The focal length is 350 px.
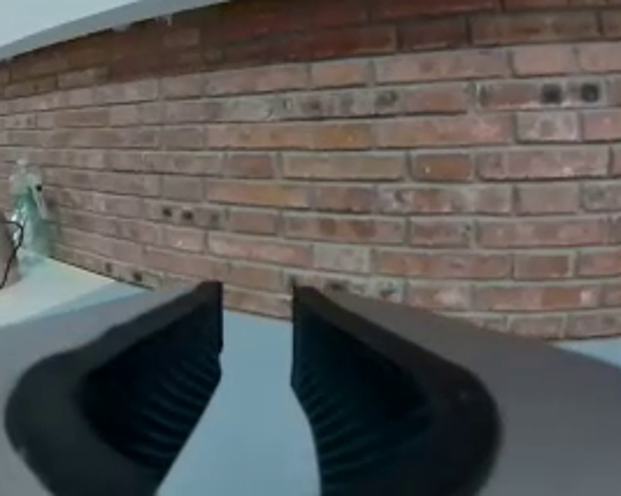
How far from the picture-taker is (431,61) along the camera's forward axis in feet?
1.76

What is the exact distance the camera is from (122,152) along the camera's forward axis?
0.77m

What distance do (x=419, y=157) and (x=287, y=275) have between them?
1.111 ft

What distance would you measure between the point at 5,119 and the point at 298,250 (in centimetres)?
110.6

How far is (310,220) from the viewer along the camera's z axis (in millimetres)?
679

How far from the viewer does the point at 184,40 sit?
63.6 cm

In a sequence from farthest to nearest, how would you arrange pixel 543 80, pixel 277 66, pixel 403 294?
pixel 403 294
pixel 277 66
pixel 543 80

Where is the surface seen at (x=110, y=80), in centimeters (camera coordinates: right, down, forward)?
(-50.2, -39.3, 72.0)

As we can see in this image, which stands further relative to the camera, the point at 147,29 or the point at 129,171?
the point at 129,171

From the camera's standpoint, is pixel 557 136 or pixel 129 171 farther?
pixel 129 171

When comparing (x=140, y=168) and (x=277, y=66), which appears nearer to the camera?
(x=277, y=66)

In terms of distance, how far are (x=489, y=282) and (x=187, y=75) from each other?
28.30 inches

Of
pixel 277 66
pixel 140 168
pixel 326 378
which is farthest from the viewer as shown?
pixel 140 168

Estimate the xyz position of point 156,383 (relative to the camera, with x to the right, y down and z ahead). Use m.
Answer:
(-0.036, 0.035, 0.086)

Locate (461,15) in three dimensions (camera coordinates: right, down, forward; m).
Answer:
(0.275, -0.369, 0.496)

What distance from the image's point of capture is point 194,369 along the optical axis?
0.10m

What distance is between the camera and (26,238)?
83.5 centimetres

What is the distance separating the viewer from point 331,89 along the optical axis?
0.59 m

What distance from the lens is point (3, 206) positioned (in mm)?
997

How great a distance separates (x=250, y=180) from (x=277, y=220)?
0.10 metres

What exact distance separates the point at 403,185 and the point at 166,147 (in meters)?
0.51

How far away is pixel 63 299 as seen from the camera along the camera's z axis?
2.442 feet

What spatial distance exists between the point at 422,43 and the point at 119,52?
0.71 metres
